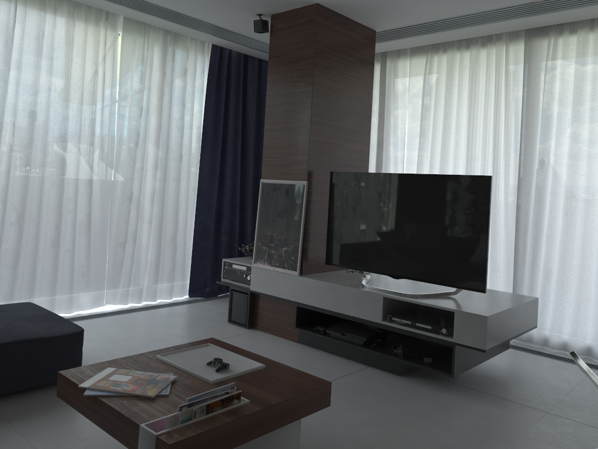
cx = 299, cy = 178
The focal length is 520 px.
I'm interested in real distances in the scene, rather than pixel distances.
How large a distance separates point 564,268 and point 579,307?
30cm

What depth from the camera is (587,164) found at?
393cm

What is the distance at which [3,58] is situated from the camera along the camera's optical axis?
12.5 ft

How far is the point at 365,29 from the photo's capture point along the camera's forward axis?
4357mm

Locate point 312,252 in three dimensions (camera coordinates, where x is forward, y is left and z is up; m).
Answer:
(3.92, -0.10, -0.56)

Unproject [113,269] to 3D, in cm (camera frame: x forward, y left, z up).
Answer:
(454, 164, -80)

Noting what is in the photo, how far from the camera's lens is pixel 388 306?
335 centimetres

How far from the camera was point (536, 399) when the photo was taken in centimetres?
301

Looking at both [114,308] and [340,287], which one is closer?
[340,287]

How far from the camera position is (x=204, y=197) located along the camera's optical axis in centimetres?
523

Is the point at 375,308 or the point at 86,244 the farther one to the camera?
the point at 86,244

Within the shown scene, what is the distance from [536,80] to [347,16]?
163 cm

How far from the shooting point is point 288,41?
160 inches

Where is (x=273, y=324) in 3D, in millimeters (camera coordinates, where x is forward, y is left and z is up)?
(4014, 198, -1133)

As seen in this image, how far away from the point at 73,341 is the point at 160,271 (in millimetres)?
2095

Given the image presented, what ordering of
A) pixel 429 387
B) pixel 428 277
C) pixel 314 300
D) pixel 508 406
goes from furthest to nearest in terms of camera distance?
pixel 314 300 → pixel 428 277 → pixel 429 387 → pixel 508 406

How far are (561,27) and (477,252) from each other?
2.20 m

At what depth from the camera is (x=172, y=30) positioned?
482 centimetres

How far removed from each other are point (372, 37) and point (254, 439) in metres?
3.41

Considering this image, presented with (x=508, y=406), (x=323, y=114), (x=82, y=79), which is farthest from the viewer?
(x=82, y=79)

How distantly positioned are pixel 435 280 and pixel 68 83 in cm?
319

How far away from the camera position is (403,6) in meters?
3.87

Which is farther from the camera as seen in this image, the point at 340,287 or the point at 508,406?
the point at 340,287
